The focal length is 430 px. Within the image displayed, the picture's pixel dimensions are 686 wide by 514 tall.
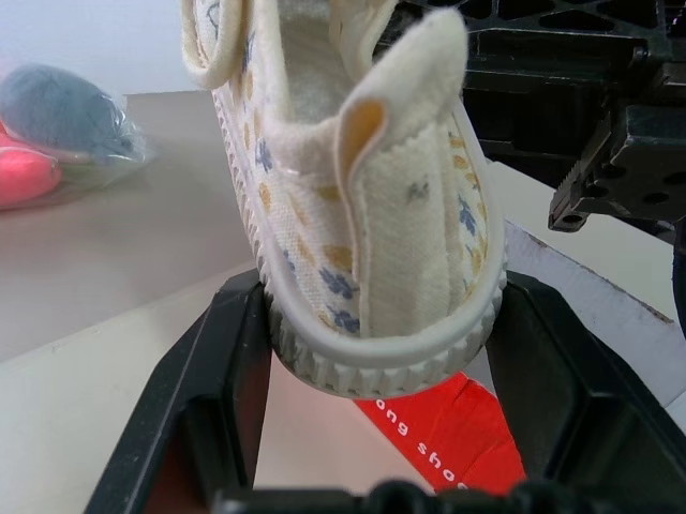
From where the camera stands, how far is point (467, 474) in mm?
205

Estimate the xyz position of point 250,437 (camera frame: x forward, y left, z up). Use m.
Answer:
(0.069, 0.015, -0.030)

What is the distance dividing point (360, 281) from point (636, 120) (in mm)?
68

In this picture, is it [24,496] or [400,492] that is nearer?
[400,492]

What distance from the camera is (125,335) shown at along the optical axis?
256mm

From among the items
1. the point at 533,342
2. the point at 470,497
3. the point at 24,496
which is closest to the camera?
the point at 470,497

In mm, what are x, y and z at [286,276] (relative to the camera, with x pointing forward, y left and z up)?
(74, 10, -3)

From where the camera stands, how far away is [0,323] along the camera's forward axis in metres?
0.24

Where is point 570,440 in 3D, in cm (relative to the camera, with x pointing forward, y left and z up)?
(6.5, -3.6, -2.9)

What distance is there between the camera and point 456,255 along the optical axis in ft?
0.22

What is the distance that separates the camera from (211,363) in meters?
0.06

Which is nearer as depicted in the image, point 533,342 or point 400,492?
point 400,492

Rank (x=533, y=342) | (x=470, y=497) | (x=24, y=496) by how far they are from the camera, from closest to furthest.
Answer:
(x=470, y=497) → (x=533, y=342) → (x=24, y=496)

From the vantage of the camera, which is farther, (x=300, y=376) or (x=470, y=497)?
(x=300, y=376)

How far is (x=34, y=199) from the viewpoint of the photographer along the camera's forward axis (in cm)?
33.3

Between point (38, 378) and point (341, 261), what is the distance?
9.09 inches

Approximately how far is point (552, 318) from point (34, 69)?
405 millimetres

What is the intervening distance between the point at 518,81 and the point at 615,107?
0.072 ft

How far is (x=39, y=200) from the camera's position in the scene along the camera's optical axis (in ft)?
1.10

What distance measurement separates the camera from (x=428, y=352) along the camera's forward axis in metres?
0.07

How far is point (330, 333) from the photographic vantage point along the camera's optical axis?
6.9cm

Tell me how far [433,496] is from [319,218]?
39mm
